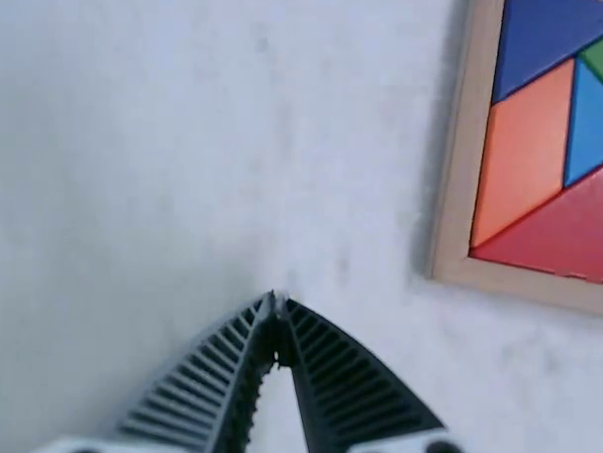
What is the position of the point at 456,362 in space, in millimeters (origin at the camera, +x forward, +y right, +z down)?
(132, 45, 39)

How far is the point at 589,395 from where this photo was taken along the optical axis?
0.132m

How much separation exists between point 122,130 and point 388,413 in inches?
4.32

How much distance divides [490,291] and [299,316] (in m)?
0.058

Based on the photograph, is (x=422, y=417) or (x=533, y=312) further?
(x=533, y=312)

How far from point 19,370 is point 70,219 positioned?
46 mm

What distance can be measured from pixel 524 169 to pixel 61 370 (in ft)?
0.487

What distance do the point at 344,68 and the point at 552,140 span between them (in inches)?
2.60

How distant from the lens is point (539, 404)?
0.131 m

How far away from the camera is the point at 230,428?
8.7 centimetres

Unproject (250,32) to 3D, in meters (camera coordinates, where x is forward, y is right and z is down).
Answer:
(0.143, -0.016, -0.062)

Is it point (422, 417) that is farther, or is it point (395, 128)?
point (395, 128)

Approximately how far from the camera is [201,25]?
0.469 feet

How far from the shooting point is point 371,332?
0.435 ft

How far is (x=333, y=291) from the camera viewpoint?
13.4cm

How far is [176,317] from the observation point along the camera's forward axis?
133mm

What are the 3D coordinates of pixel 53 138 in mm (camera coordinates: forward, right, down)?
(138, -76, -27)

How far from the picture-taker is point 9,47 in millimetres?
142

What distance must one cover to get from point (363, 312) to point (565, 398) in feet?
0.205

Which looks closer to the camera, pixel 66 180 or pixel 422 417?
pixel 422 417

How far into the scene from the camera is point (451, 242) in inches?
5.31
